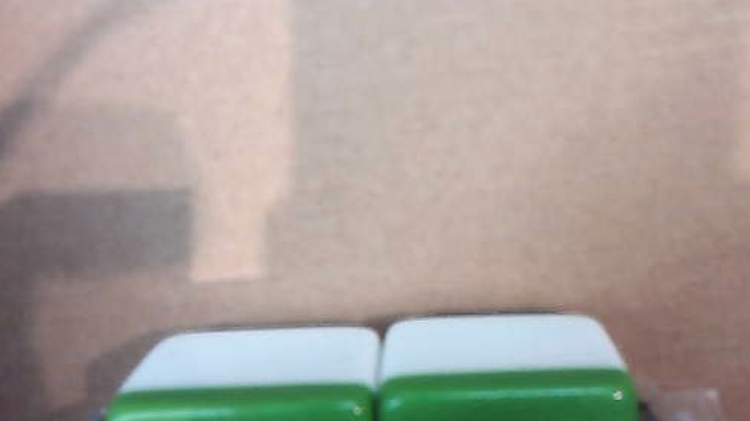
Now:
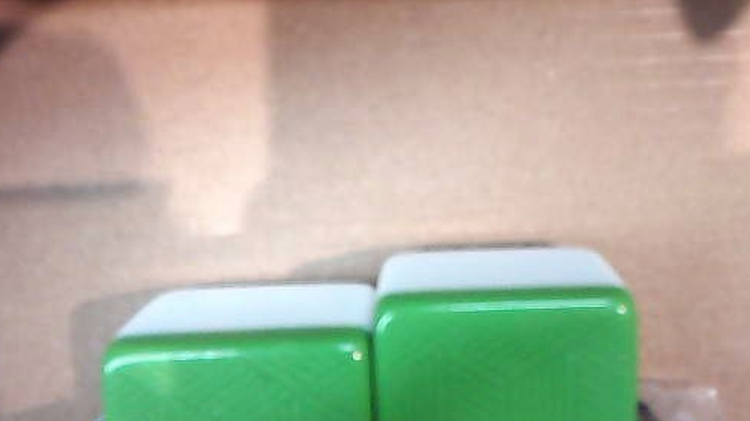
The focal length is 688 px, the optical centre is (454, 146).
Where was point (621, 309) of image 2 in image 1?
moved
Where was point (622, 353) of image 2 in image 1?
moved
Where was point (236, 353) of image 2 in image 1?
moved
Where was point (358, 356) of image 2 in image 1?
moved
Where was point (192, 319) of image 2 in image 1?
moved
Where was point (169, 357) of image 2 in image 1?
moved
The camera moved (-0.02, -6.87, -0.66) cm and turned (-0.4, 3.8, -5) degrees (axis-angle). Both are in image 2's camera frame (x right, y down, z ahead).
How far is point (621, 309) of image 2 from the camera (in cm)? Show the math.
Same point in image 1: it moved, so can't triangulate
Depth by eye ≈ 8.2 cm
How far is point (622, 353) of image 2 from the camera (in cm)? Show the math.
Same point in image 1: it moved, so can't triangulate
Depth by eye ≈ 8.2 cm
